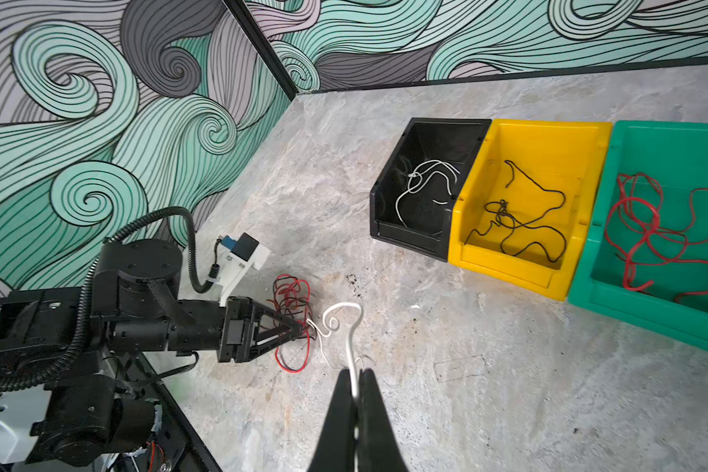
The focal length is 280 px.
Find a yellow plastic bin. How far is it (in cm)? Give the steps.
Pixel: (559, 152)
Opposite edges: (501, 278), (553, 122)
Span in the image = sqrt((553 - 501)^2 + (278 - 122)^2) = 164 px
True span: about 18.2 cm
Depth = focal length * true span / span in the image = 280 * 18.2 / 164 = 31.1 cm
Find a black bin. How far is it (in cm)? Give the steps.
Pixel: (447, 140)
Opposite edges: (402, 246), (443, 118)
Span in the image = sqrt((443 - 402)^2 + (246 - 118)^2) = 134 px
True span: about 18.5 cm
Depth = focal length * true span / span in the image = 280 * 18.5 / 134 = 38.7 cm
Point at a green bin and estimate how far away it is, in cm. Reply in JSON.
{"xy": [669, 143], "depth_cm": 27.4}
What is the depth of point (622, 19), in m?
0.41
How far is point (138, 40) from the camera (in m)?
0.58
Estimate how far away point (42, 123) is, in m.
0.50
